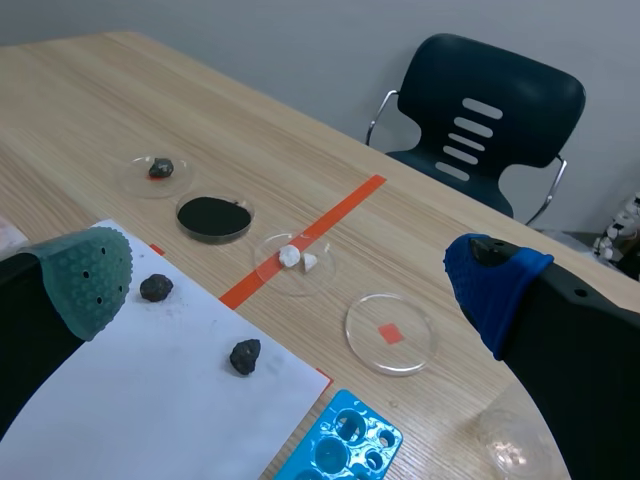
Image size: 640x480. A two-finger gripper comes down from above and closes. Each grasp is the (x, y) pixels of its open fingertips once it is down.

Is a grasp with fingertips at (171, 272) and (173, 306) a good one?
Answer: No

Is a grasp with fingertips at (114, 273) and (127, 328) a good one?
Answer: No

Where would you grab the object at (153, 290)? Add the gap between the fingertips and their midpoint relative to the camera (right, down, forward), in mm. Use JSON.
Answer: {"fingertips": [[155, 319], [158, 265]], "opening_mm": 65, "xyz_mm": [-160, 50, 370]}

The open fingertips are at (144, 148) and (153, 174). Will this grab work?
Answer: No

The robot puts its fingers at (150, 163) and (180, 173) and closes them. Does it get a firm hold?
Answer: Yes

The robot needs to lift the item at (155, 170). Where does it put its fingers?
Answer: [[141, 171], [181, 169]]

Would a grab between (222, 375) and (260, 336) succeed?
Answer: Yes

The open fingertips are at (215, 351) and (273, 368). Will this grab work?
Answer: Yes

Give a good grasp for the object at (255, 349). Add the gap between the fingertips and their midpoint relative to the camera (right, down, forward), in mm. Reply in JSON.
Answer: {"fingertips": [[217, 358], [270, 359]], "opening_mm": 45, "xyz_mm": [-70, 104, 337]}

